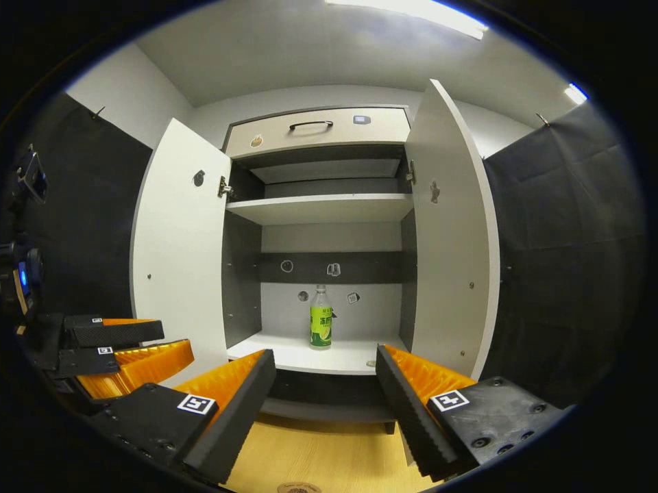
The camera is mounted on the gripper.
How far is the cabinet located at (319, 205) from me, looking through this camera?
The camera is 52 cm from the cabinet located at (319, 205).
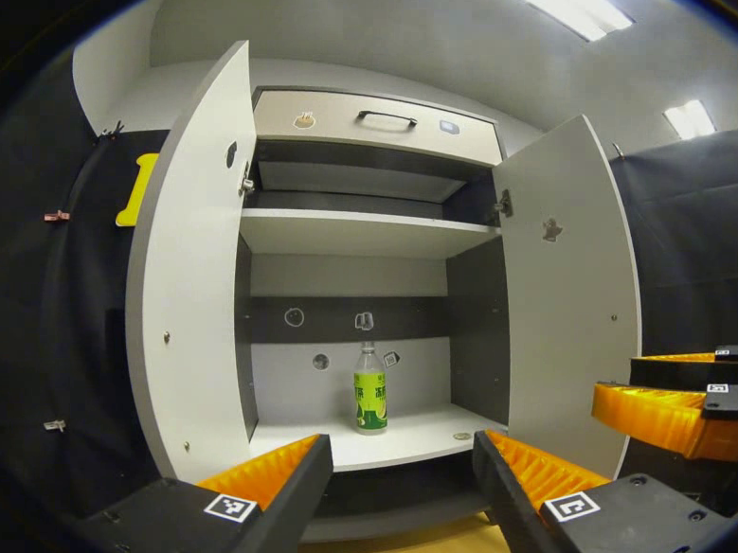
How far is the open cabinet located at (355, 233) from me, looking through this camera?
The camera is 57 cm from the open cabinet located at (355, 233).
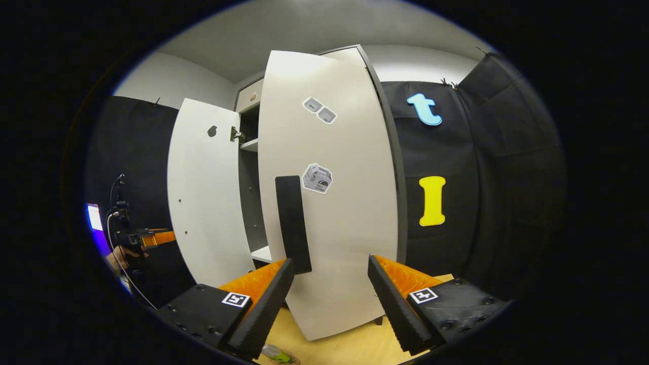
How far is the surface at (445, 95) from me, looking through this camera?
The camera is 71 cm from the surface at (445, 95).
